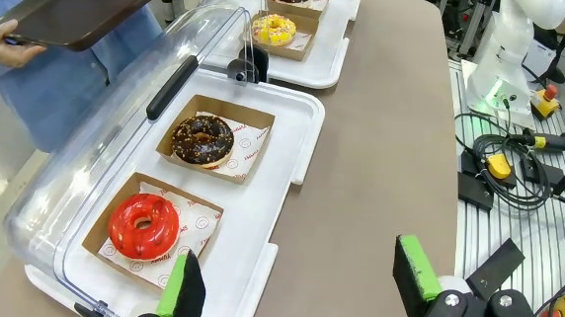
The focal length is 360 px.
Moving at the same steady speed straight from the camera, which could the gripper reach first, the yellow donut seen at column 273, row 29 or the red donut seen at column 143, row 226?

the red donut

If the red donut seen at column 143, row 226 and the yellow donut seen at column 273, row 29 were slid sideways until both sat on one line of sight from the camera, which would block the view of the other, the yellow donut seen at column 273, row 29 or the red donut seen at column 143, row 226?

the red donut

If I push the red donut seen at column 143, row 226 from its right side, will it move away from the centre or toward the centre of the photo?

away from the centre

